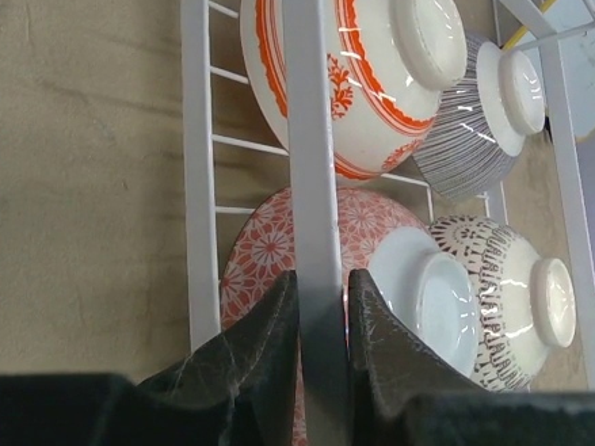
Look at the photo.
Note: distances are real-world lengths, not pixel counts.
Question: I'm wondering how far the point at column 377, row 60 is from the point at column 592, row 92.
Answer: It's about 51.9 cm.

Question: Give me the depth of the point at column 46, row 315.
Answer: About 19.0 cm.

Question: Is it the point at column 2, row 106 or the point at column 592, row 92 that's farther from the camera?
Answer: The more distant is the point at column 592, row 92.

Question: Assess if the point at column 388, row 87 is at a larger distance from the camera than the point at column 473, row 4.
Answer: No.

